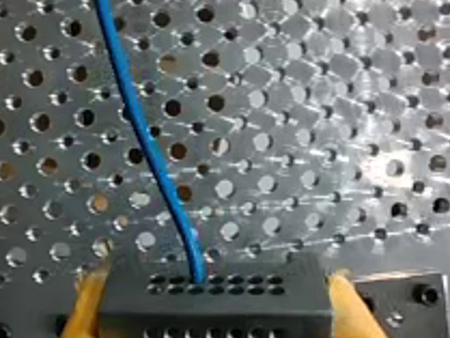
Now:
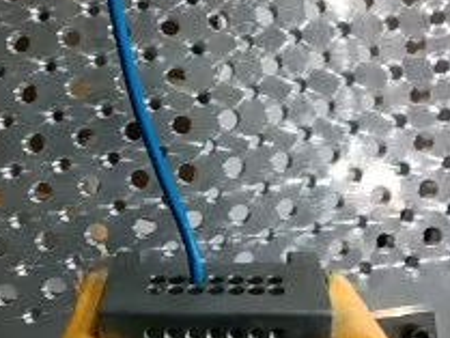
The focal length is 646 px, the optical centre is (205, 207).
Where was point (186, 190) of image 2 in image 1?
[219, 161]
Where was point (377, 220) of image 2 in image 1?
[392, 191]
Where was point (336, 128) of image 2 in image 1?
[355, 107]
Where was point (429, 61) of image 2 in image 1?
[439, 48]
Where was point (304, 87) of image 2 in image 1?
[326, 70]
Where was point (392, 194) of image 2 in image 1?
[405, 168]
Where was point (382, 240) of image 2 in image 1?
[396, 208]
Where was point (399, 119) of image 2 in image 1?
[412, 100]
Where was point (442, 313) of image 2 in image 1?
out of view
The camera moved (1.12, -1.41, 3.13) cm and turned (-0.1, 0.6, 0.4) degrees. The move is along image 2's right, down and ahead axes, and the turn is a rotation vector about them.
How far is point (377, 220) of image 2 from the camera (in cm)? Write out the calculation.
Same point in image 1: (392, 191)
Lens distortion: small
Without the rotation = (392, 191) rotated by (0.1, -0.6, -0.4) degrees = (385, 189)
Disparity in y = 189 - 220 = -31 px
Pixels from centre = 189 - 207 = -18 px
Depth = (focal length * move down - pixels from centre * move ahead) / disparity = (646 * (-1.41) - (-18) * 3.13) / (-31) = (-910.86 - (-56.34)) / (-31) = -854.52 / (-31) = 27.6 cm
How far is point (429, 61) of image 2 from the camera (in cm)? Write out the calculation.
Same point in image 1: (439, 48)
Lens distortion: small
Without the rotation = (439, 48) rotated by (0.1, -0.6, -0.4) degrees = (430, 46)
Disparity in y = 46 - 61 = -15 px
Pixels from centre = 46 - 207 = -161 px
Depth = (focal length * move down - pixels from centre * move ahead) / disparity = (646 * (-1.41) - (-161) * 3.13) / (-15) = (-910.86 - (-503.93)) / (-15) = -406.93 / (-15) = 27.1 cm
